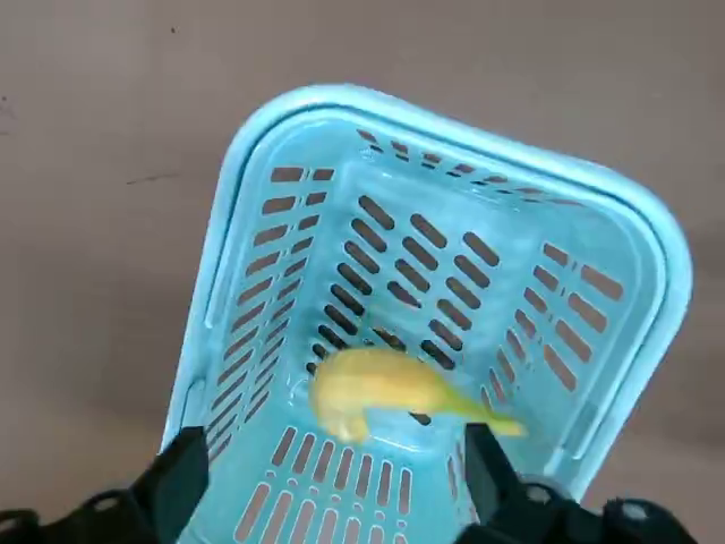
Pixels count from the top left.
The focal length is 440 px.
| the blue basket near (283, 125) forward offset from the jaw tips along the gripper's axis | 3.9 cm |
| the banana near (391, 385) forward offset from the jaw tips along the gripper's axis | 12.5 cm |
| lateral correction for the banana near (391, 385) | right |
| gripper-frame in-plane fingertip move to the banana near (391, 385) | 2.6 cm right, 3.2 cm down |
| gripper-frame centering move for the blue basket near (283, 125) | 2.5 cm left, 11.2 cm up |
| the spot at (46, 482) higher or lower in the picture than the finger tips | lower |
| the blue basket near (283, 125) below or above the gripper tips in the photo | above |
